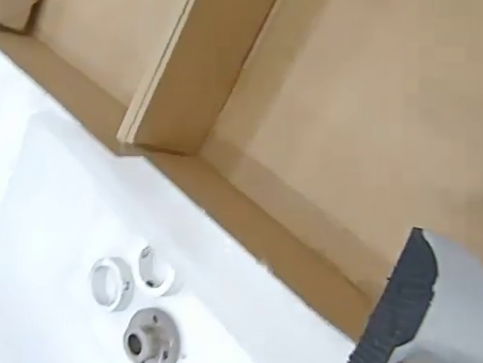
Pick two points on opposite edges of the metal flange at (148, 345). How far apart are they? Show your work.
Actual size ≈ 4.6 cm
Edge pixels: (133, 361), (174, 320)
Size in the image = √((174 − 133)² + (361 − 320)²) = 58 px
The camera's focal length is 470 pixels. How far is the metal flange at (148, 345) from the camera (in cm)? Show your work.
Distance = focal length × actual size ÷ size in the image = 470 × 4.6 ÷ 58 = 37.3 cm
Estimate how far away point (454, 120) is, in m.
0.24
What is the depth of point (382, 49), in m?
0.26
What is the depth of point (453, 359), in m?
0.08
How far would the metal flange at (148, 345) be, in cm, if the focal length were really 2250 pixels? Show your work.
Distance = focal length × actual size ÷ size in the image = 2250 × 4.6 ÷ 58 = 178.4 cm
